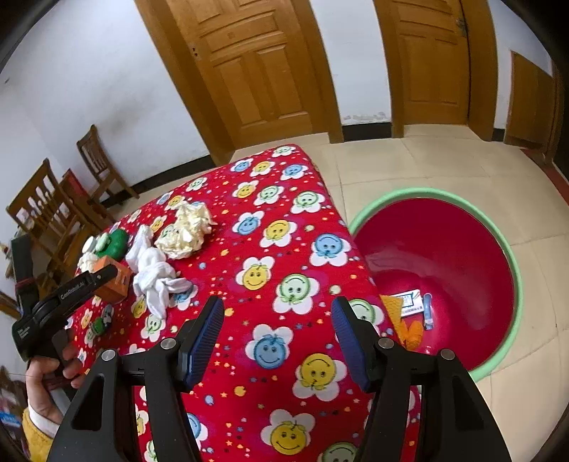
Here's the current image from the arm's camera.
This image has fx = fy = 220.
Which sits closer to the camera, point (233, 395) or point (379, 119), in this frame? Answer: It's point (233, 395).
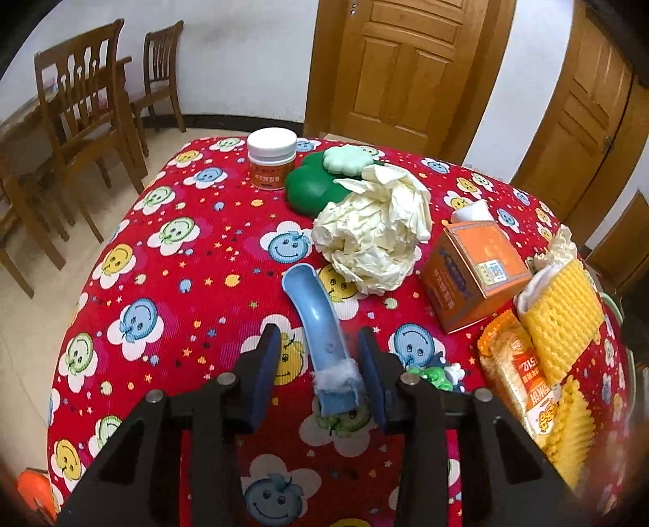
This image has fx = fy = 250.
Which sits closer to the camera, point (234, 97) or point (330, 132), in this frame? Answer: It's point (234, 97).
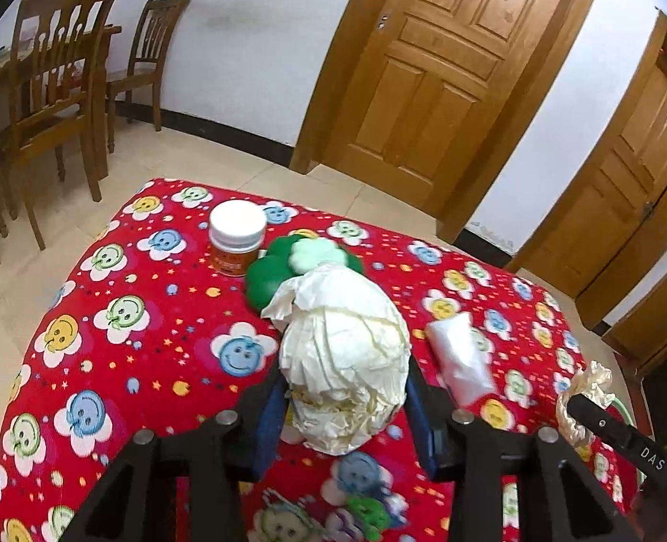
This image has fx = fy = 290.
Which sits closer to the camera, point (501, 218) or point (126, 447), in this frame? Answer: It's point (126, 447).
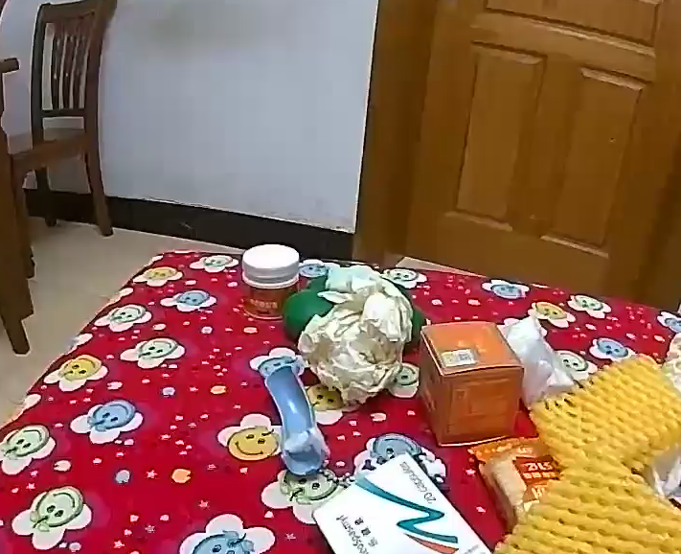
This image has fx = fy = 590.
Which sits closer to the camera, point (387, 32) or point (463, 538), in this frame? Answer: It's point (463, 538).
